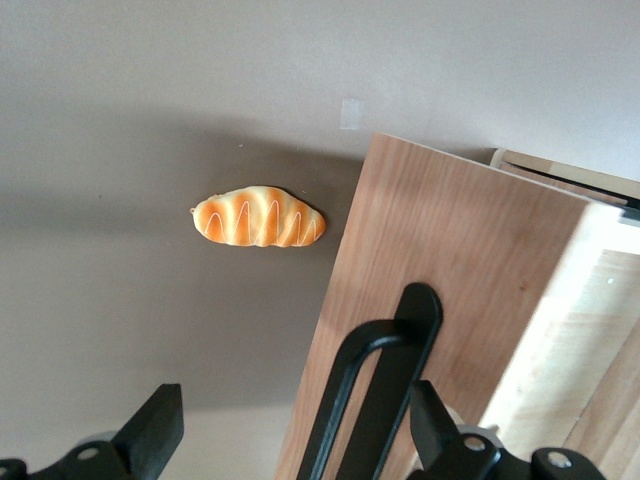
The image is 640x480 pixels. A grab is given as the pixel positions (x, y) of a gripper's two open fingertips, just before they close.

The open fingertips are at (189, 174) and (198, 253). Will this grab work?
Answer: No

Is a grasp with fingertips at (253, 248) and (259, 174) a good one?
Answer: Yes

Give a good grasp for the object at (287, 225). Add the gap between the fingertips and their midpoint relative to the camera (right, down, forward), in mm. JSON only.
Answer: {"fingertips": [[258, 248], [266, 174]], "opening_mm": 81, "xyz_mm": [-64, -34, 406]}

